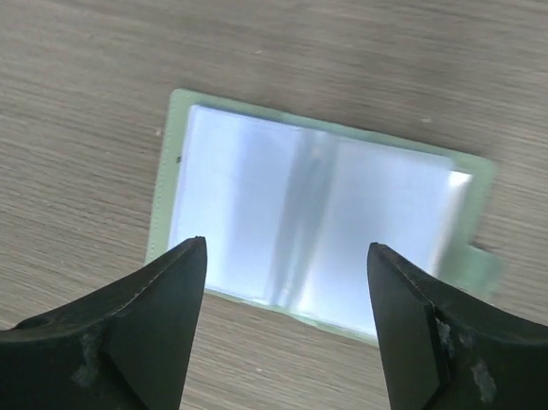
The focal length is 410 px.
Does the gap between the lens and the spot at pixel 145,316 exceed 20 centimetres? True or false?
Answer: False.
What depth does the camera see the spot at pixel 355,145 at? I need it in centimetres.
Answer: Roughly 18.7 centimetres.
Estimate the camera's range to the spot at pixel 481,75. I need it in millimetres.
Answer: Roughly 180 millimetres.
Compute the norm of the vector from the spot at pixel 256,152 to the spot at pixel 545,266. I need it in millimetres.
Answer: Roughly 149 millimetres.
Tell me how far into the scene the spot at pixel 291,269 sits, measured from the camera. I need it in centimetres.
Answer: Roughly 20.6 centimetres.
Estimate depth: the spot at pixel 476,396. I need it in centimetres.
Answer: Roughly 6.3 centimetres.
